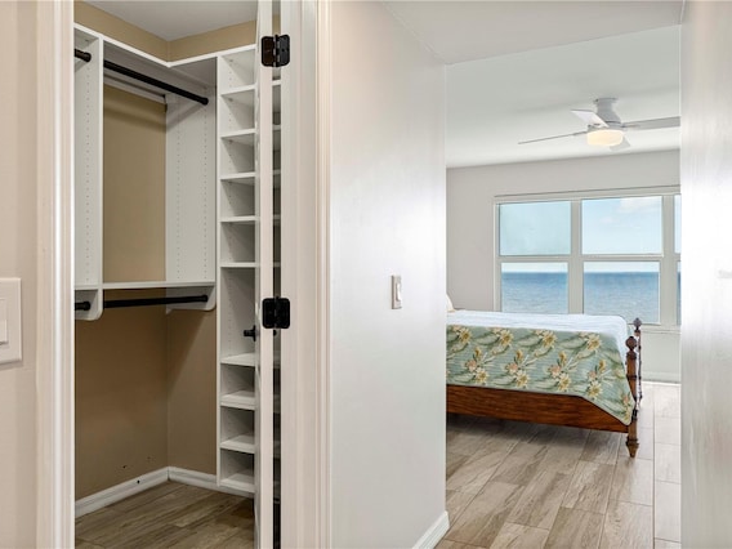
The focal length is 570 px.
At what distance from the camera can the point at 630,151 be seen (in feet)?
20.9

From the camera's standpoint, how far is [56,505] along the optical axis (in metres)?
0.82

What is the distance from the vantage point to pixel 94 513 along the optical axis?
2857 mm

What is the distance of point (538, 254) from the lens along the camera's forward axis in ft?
23.2

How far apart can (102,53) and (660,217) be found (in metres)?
5.93

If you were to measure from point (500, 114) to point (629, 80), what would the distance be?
43.1 inches

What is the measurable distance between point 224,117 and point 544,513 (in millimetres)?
2597

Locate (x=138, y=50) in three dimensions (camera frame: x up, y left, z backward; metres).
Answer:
(1.13, 1.15, -2.88)

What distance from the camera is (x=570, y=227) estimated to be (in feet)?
22.7

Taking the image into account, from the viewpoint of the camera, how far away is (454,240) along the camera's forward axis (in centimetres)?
746

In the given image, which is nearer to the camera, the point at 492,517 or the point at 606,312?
the point at 492,517

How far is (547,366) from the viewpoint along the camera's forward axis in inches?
167

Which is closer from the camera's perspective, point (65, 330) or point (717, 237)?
point (65, 330)

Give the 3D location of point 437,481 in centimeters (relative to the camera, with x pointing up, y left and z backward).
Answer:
(-95, -33, -263)

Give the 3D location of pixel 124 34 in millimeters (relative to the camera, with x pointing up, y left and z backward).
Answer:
(1258, 1266, -2971)

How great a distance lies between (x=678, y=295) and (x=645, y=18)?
495cm

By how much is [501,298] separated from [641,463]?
140 inches

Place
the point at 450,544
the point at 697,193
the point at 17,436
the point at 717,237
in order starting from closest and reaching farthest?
1. the point at 17,436
2. the point at 717,237
3. the point at 697,193
4. the point at 450,544

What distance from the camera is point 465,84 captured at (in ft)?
13.5

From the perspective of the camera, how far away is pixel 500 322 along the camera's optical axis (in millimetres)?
4748

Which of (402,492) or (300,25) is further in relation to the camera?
(402,492)

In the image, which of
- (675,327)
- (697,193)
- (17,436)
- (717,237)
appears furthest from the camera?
(675,327)

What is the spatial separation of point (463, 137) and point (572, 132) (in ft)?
3.40
